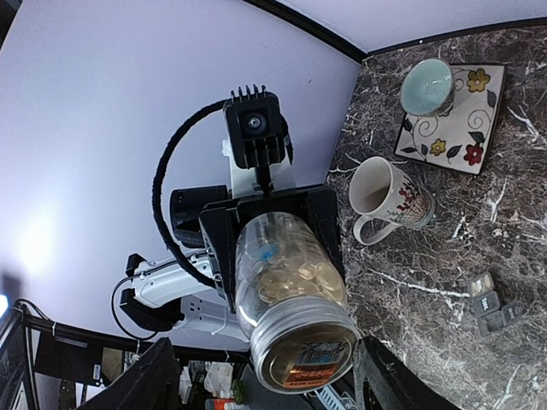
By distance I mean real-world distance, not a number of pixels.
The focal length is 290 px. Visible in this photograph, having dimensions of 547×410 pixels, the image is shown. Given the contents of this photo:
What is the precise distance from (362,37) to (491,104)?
0.45 metres

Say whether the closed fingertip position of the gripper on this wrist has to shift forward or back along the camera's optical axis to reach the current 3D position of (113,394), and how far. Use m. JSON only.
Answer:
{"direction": "back", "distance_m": 0.037}

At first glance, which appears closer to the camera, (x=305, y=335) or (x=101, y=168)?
(x=305, y=335)

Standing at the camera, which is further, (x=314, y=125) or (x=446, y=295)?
(x=314, y=125)

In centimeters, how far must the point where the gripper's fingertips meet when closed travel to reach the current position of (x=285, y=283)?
3.0

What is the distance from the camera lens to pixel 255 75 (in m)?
0.70

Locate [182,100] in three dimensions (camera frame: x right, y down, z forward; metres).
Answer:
(-0.200, -0.253, 0.654)

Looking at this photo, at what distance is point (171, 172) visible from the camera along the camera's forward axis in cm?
68.4

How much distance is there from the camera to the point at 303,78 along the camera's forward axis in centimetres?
75.1

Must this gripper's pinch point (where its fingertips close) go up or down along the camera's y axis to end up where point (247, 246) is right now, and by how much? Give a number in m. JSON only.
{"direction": "up", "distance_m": 0.031}

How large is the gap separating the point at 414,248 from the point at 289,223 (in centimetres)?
40.2

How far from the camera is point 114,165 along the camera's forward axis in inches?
24.70

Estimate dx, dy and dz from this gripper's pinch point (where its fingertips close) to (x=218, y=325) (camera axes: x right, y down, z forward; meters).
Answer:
(-0.090, 0.177, 0.428)

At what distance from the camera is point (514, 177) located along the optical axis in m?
0.32

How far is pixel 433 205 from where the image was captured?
1.454 ft

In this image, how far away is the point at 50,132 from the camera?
0.55 m

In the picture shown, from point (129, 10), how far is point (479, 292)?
2.935ft

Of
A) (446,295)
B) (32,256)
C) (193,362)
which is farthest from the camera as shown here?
(193,362)

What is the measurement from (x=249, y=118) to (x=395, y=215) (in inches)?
12.67

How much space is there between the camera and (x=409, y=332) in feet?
1.39

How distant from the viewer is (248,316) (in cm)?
11.1

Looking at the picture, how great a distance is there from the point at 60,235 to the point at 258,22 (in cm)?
74.9

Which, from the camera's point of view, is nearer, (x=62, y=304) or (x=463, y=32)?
(x=463, y=32)

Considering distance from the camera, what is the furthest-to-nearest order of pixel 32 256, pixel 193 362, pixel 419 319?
pixel 193 362
pixel 32 256
pixel 419 319

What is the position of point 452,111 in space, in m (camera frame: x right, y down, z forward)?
(0.339, -0.171, 0.438)

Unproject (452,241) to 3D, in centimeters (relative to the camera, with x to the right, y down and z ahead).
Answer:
(30.0, 5.7, 40.2)

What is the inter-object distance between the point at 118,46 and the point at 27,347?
0.90 meters
